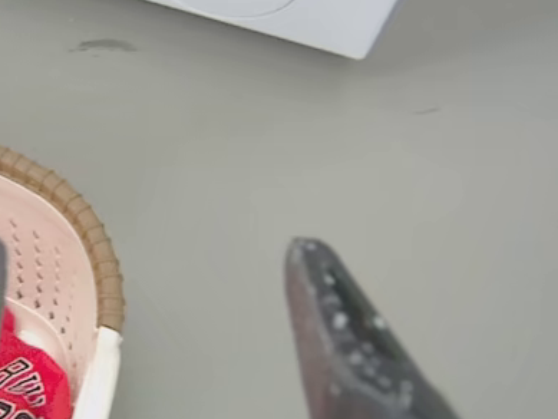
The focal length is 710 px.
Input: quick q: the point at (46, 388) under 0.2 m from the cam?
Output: no
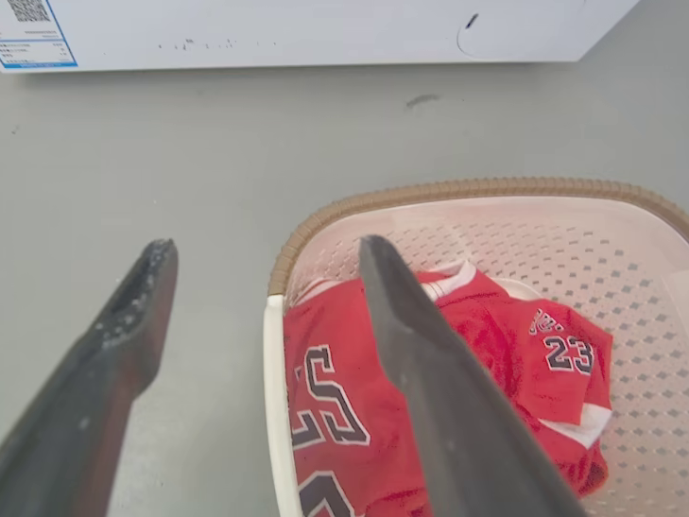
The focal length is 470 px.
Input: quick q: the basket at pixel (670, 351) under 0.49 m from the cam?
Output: yes
